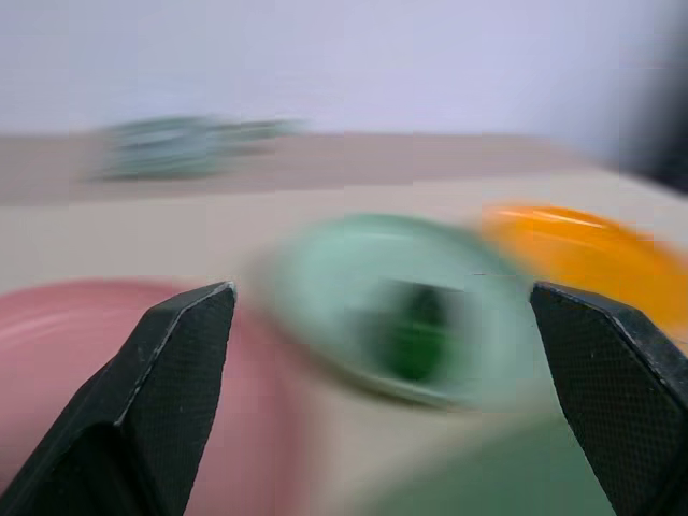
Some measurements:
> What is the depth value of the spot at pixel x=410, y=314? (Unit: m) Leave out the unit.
0.217
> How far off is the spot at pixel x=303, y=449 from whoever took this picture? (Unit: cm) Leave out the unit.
18.3
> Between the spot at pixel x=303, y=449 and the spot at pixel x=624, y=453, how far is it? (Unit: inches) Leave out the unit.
5.5
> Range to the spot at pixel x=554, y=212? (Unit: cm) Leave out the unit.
43.5
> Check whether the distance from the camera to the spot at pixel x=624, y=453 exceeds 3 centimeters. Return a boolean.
true
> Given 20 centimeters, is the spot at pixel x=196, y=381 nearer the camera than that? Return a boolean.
true
